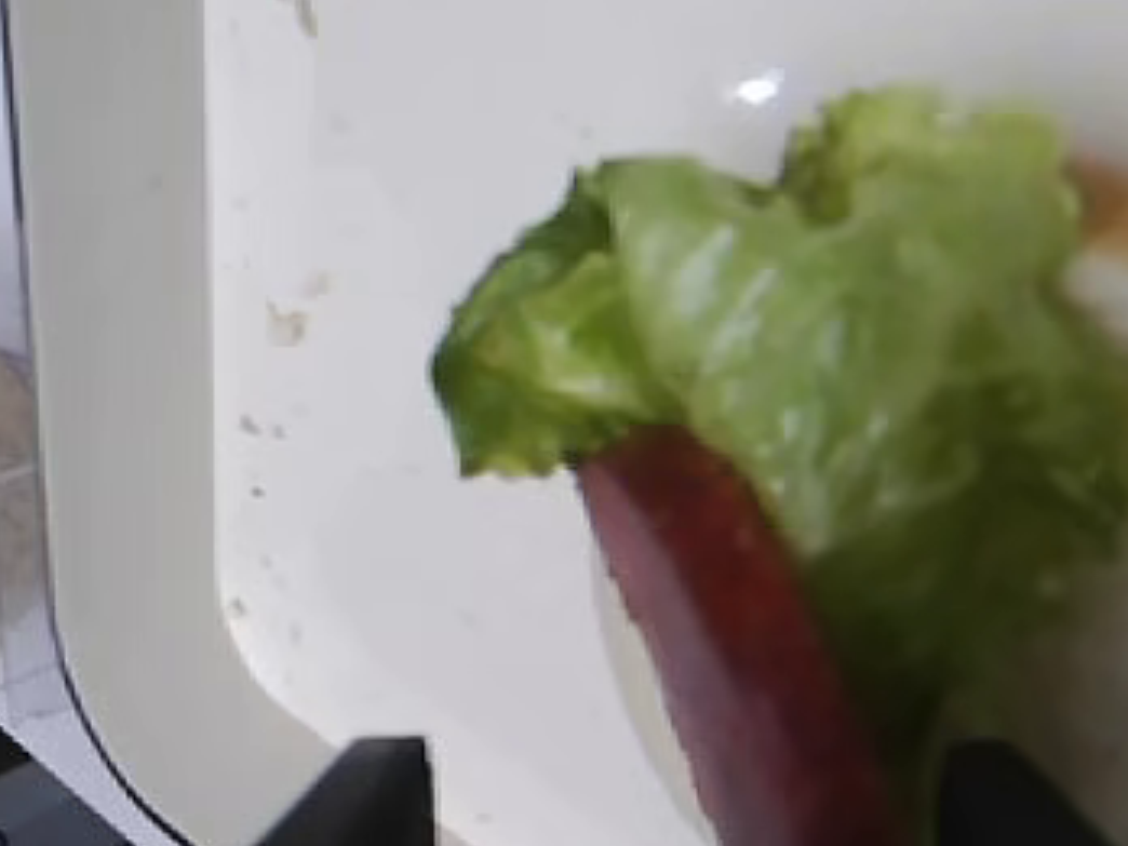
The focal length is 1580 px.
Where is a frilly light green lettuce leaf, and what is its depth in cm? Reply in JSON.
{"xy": [831, 329], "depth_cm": 11.6}
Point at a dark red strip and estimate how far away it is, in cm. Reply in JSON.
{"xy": [766, 734], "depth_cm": 11.6}
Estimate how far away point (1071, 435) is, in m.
0.119
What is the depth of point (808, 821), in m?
0.115
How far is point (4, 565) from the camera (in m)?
0.251
